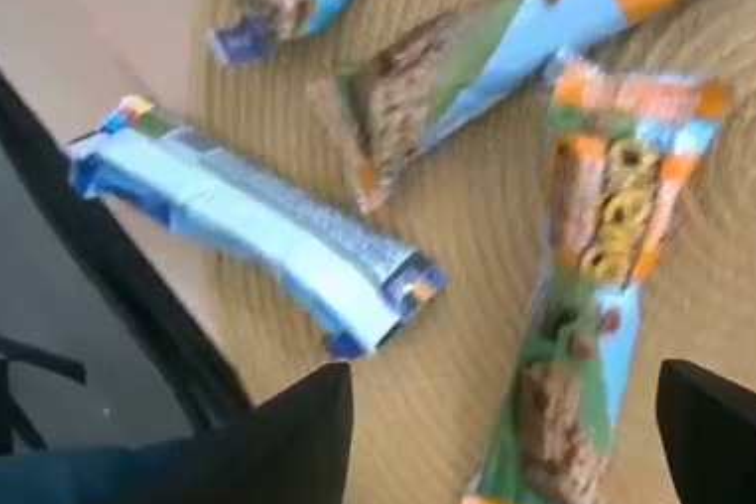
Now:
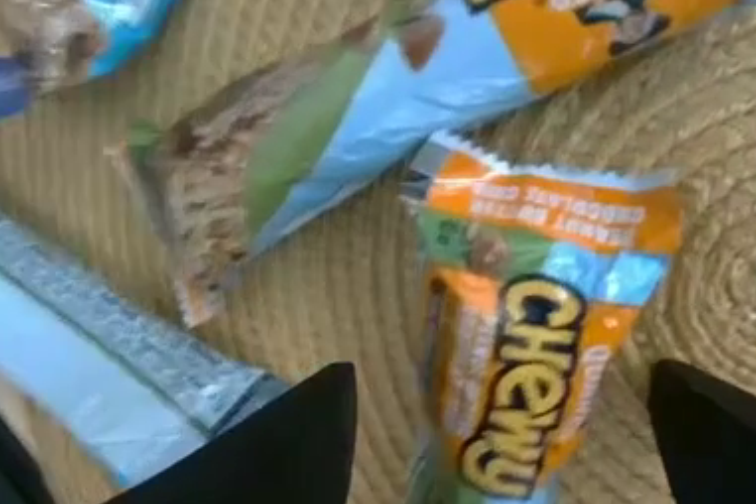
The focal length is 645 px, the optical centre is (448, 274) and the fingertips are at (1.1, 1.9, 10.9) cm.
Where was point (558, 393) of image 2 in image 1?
[646, 211]
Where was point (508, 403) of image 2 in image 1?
[612, 219]
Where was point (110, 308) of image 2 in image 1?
[305, 201]
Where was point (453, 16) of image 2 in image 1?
out of view
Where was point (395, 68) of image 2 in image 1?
[537, 5]
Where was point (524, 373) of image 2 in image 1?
[623, 198]
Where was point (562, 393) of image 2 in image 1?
[649, 212]
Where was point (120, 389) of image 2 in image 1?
[319, 254]
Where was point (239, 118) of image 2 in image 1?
[429, 43]
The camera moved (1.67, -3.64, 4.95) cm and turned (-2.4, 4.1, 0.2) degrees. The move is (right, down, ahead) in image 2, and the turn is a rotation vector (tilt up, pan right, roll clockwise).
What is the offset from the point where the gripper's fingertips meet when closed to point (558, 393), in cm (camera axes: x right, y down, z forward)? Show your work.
In image 1: (646, 211)
Lens distortion: small
With the camera's turn undone = (646, 211) rotated by (2.4, -4.1, -0.2) degrees = (597, 184)
Parallax in y = 184 - 393 = -209 px
Pixels from centre = 184 - 274 = -90 px
Depth = (focal length * move down - pixels from centre * move ahead) / parallax = (645 * (-3.64) - (-90) * 4.95) / (-209) = (-2347.8 - (-445.5)) / (-209) = -1902.3 / (-209) = 9.1 cm
Right of the camera = (x - centre x) * depth / focal length = (558 - 448) * 9.1 / 645 = 1.6 cm
Down from the camera = (y - centre y) * depth / focal length = (393 - 274) * 9.1 / 645 = 1.7 cm
From the fingertips = (right, down, depth) - fingertips = (1.6, 1.7, 9.1) - (1.1, 1.9, 10.9) = (0.5, -0.2, -1.8) cm
Between the fingers? yes
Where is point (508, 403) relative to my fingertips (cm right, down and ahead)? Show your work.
In image 1: (612, 219)
Lens distortion: small
With the camera's turn undone = (612, 219) rotated by (2.4, -4.1, -0.2) degrees = (564, 192)
Parallax in y = 192 - 403 = -211 px
Pixels from centre = 192 - 274 = -82 px
Depth = (focal length * move down - pixels from centre * move ahead) / parallax = (645 * (-3.64) - (-82) * 4.95) / (-211) = (-2347.8 - (-405.9)) / (-211) = -1941.9 / (-211) = 9.2 cm
Right of the camera = (x - centre x) * depth / focal length = (508 - 448) * 9.2 / 645 = 0.9 cm
Down from the camera = (y - centre y) * depth / focal length = (403 - 274) * 9.2 / 645 = 1.8 cm
From the fingertips = (right, down, depth) - fingertips = (0.9, 1.8, 9.2) - (1.1, 1.9, 10.9) = (-0.2, -0.1, -1.7) cm
Between the fingers? yes
